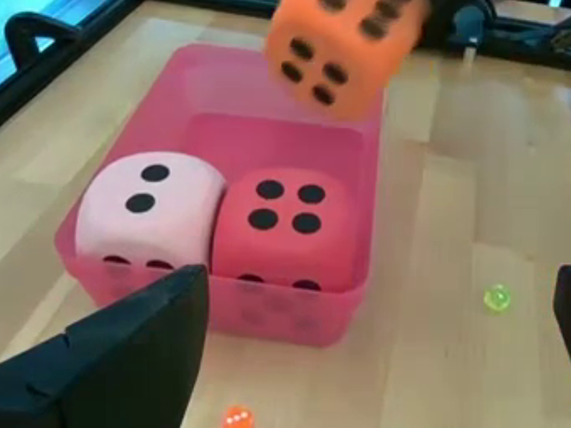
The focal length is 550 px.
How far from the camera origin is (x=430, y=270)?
38.9 cm

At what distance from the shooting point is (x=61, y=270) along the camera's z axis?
1.268ft

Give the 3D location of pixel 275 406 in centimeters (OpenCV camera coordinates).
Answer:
(-0.5, 11.1, 31.9)

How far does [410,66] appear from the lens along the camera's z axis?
0.59m

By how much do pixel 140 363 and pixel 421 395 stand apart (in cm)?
27.8

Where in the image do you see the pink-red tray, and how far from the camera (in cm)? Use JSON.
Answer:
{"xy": [347, 139], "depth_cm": 49.5}

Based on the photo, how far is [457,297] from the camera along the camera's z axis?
372 millimetres

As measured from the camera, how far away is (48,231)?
0.41 meters

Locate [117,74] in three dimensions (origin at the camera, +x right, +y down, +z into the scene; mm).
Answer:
(-170, -142, 564)

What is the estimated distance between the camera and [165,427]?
9.0 centimetres

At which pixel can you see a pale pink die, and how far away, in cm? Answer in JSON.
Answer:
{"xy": [150, 206], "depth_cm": 32.2}

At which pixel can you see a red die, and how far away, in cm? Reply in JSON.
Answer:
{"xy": [285, 223], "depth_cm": 31.7}

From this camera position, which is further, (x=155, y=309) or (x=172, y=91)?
(x=172, y=91)

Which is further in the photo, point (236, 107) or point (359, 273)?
point (236, 107)

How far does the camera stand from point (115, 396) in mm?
73

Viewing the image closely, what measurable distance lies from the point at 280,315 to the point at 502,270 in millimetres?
175

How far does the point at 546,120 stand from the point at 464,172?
13.1cm

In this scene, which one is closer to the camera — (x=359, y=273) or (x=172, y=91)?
(x=359, y=273)

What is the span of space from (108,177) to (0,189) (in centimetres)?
15.3

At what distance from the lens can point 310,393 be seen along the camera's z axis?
325 mm
